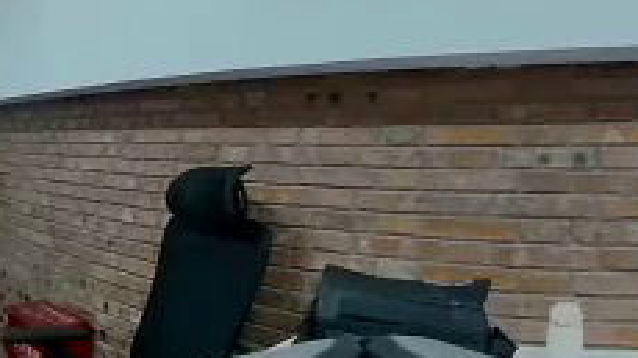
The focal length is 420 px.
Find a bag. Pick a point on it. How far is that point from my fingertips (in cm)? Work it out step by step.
Where the fingertips would meet: pixel (395, 333), depth ≈ 11.0 cm
Bag: pixel (350, 303), depth ≈ 68.2 cm
Forward = object depth − fingertip depth = 68.2 − 11.0 = 57.2 cm
Right of the fingertips ≈ -3.5 cm
Down from the fingertips ≈ 22.3 cm
Total distance = √(forward² + right² + down²) = √(57.2² + (-3.5)² + 22.3²) = 61.5 cm
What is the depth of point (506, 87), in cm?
101.4
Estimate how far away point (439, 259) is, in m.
0.99
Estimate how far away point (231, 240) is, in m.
0.99
